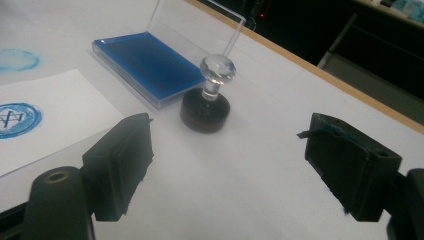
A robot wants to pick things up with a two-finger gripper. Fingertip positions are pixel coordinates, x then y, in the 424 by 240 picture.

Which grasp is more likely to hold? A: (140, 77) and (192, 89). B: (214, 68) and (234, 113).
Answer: B

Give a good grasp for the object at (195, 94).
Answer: [[189, 71], [235, 107]]

